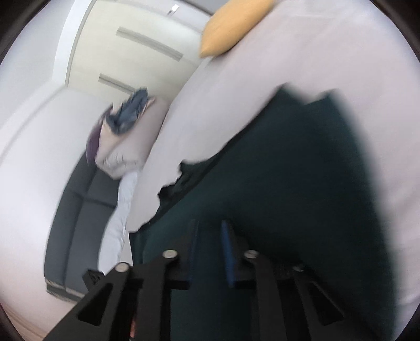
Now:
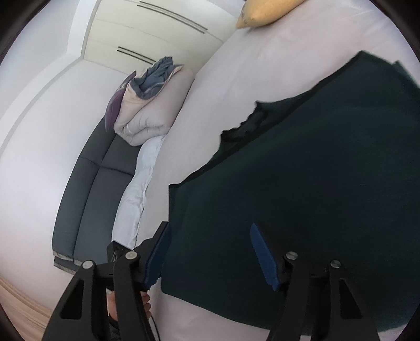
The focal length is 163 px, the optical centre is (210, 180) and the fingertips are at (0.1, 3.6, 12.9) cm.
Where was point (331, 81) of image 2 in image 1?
[241, 139]
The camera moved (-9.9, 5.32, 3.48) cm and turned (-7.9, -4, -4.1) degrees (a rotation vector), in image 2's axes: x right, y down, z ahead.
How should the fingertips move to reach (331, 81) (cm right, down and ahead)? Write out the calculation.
Match in image 1: (241, 139)
Lens distortion: too large to triangulate
Depth ≈ 13.3 cm
Right of the camera ≈ 15.3 cm
Down from the camera ≈ -12.5 cm
Offset = (right, down, depth) − fingertips = (15.3, -12.5, 13.3) − (0.1, 3.6, 12.9) = (15.2, -16.1, 0.4) cm
Between the fingers? no
